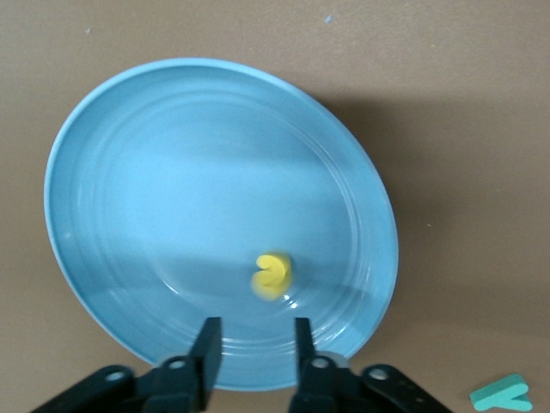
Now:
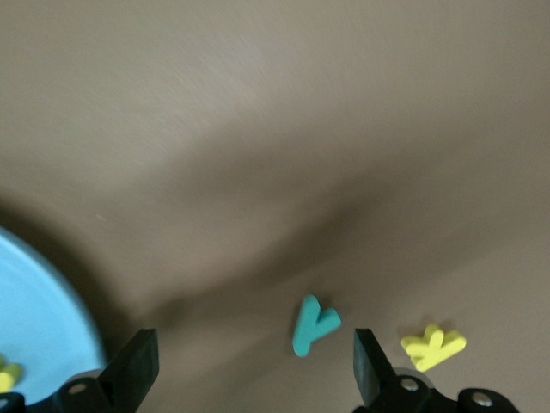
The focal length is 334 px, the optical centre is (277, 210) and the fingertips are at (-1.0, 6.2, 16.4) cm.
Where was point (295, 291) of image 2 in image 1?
[518, 361]
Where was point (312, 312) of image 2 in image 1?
[516, 390]
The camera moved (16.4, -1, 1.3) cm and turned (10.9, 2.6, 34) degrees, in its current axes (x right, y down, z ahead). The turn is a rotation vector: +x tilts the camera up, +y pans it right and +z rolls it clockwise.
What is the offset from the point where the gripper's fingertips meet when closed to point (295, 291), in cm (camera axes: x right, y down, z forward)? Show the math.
In image 1: (518, 361)
Lens distortion: small
Without the rotation = (518, 361) rotated by (-10.9, -2.6, -34) degrees = (572, 265)
Disparity in x = 572 − 295 = 277 px
Pixels from centre = 572 − 277 = 295 px
Depth = (focal length × move right − pixels from centre × move ahead) ÷ disparity = (334 × 16.4 − 295 × 1.3) ÷ 277 = (5477.6 − 383.5) ÷ 277 = 5094.1 ÷ 277 = 18.4 cm
Right of the camera = (x − centre x) × depth ÷ focal length = (295 − 277) × 18.4 ÷ 334 = 1.0 cm
Down from the camera = (y − centre y) × depth ÷ focal length = (291 − 210) × 18.4 ÷ 334 = 4.5 cm
Offset = (right, down, depth) − fingertips = (1.0, 4.5, 18.4) − (-1.0, 6.2, 16.4) = (2.0, -1.7, 2.0) cm
Between the fingers? no
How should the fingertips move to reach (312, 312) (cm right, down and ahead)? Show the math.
In image 1: (516, 390)
Lens distortion: small
Without the rotation = (516, 390) rotated by (-10.9, -2.6, -34) degrees = (592, 291)
Disparity in x = 592 − 312 = 280 px
Pixels from centre = 592 − 277 = 315 px
Depth = (focal length × move right − pixels from centre × move ahead) ÷ disparity = (334 × 16.4 − 315 × 1.3) ÷ 280 = (5477.6 − 409.5) ÷ 280 = 5068.1 ÷ 280 = 18.1 cm
Right of the camera = (x − centre x) × depth ÷ focal length = (312 − 277) × 18.1 ÷ 334 = 1.9 cm
Down from the camera = (y − centre y) × depth ÷ focal length = (312 − 210) × 18.1 ÷ 334 = 5.5 cm
Offset = (right, down, depth) − fingertips = (1.9, 5.5, 18.1) − (-1.0, 6.2, 16.4) = (2.9, -0.7, 1.7) cm
Between the fingers? no
